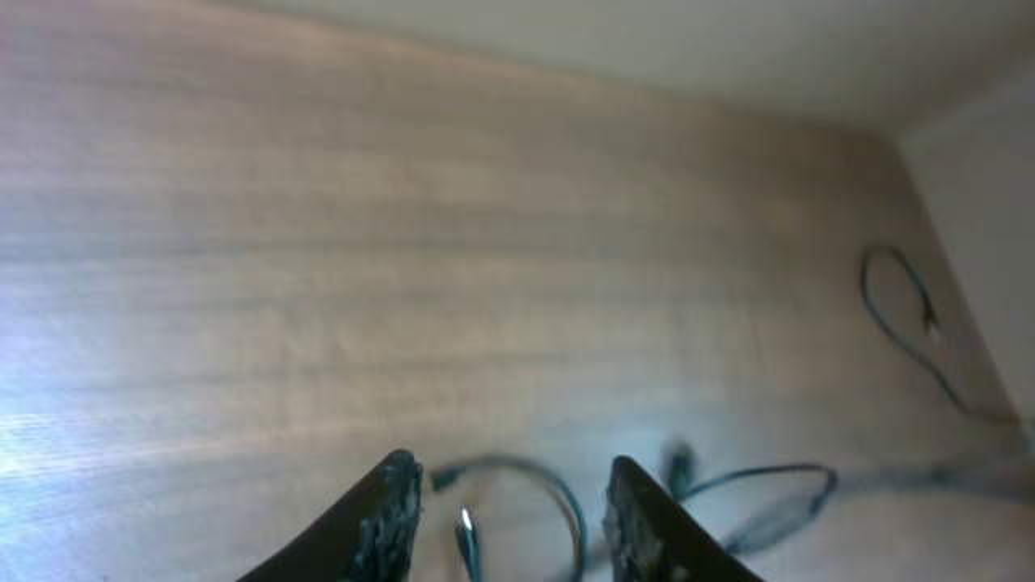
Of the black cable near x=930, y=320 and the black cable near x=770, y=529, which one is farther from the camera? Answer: black cable near x=930, y=320
